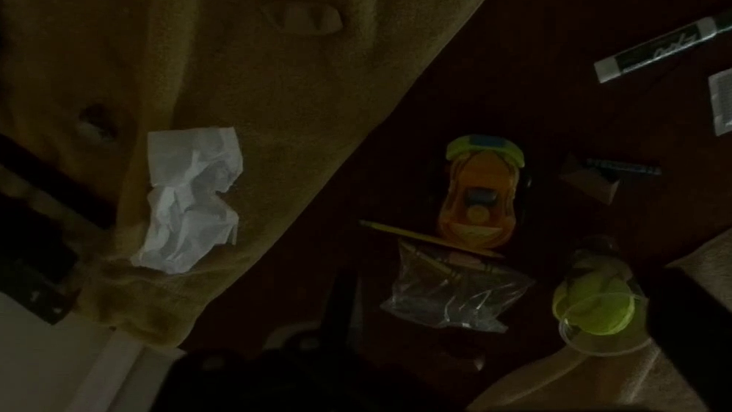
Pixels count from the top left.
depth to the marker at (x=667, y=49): 41.8 centimeters
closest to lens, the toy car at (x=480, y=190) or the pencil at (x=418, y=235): The toy car
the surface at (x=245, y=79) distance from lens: 51.2 centimeters
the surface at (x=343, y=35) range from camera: 46.3 centimeters
